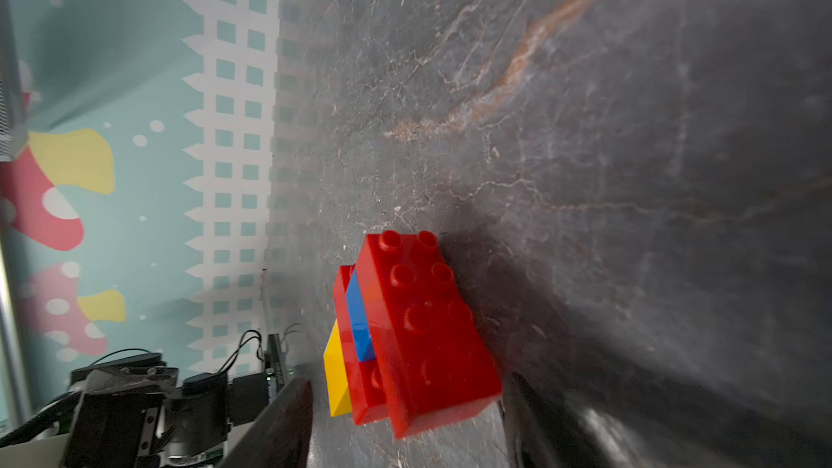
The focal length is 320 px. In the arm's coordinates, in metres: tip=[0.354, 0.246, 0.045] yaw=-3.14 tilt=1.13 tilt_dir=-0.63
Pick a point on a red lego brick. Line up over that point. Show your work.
Red lego brick: at (438, 373)
Where the gripper would land: (407, 404)
Offset right in the image ≈ 0.005 m
Offset up in the image ≈ 0.009 m
Image right, in the arm's axes = (cos(yaw), sin(yaw)) = (cos(-3.14), sin(-3.14)) = (-1.000, -0.002)
Image up, in the arm's axes = (-sin(yaw), cos(yaw)) = (0.002, -1.000)
Move = offset right × image right + offset up × image up = 0.005 × (-1.000, -0.002) + 0.009 × (0.002, -1.000) = (-0.005, -0.009) m
New position = tip + move = (0.354, 0.246) + (-0.005, -0.009) = (0.349, 0.237) m
Distance to move = √((-0.005)² + (-0.009)²) = 0.010 m
Lined up to begin with (within 0.02 m)? 0.010 < 0.02, so yes
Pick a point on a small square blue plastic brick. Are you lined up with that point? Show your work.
Small square blue plastic brick: at (353, 294)
Where the gripper would land: (407, 404)
Offset right in the image ≈ -0.038 m
Offset up in the image ≈ 0.026 m
Image right, in the arm's axes = (cos(yaw), sin(yaw)) = (cos(-3.14), sin(-3.14)) = (-1.000, -0.002)
Image up, in the arm's axes = (-sin(yaw), cos(yaw)) = (0.002, -1.000)
Move = offset right × image right + offset up × image up = -0.038 × (-1.000, -0.002) + 0.026 × (0.002, -1.000) = (0.038, -0.026) m
New position = tip + move = (0.354, 0.246) + (0.038, -0.026) = (0.392, 0.220) m
Distance to move = √(0.038² + (-0.026)²) = 0.046 m
Lined up (within 0.02 m)? 0.046 ≥ 0.02, so no
